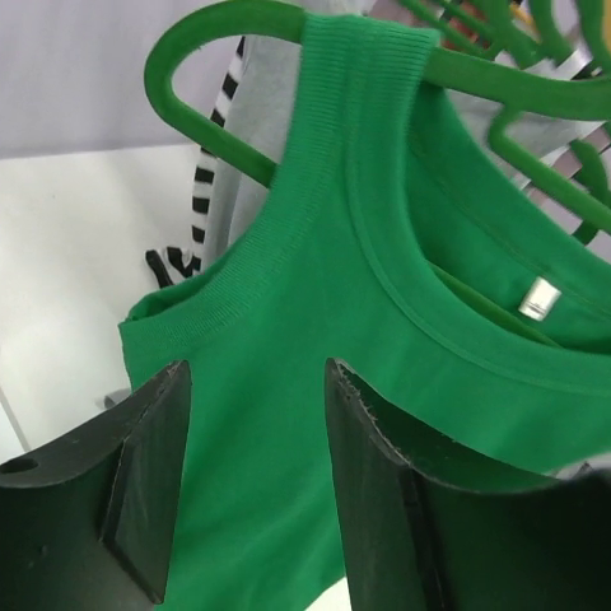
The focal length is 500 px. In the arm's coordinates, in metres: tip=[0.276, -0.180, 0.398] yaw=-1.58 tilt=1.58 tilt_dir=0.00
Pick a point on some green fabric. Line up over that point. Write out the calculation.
Green fabric: at (386, 187)
Spot straight below the gripper: (76, 596)
Error right in the image ~ 0.049 m
Error up in the image ~ 0.091 m
Image right, in the arm's axes = (cos(yaw), sin(yaw)) = (cos(-1.58), sin(-1.58)) = (-0.009, -1.000)
Image up, in the arm's axes = (-sin(yaw), cos(yaw)) = (1.000, -0.009)
Move = error right * image right + error up * image up = 0.049 * (-0.009, -1.000) + 0.091 * (1.000, -0.009) = (0.091, -0.050) m
New position = tip + move = (0.276, -0.180) + (0.091, -0.050) = (0.367, -0.230) m
Distance to move = sqrt(0.091**2 + (-0.050)**2) = 0.104 m
Already lined up (within 0.02 m)? 0.104 >= 0.02, so no
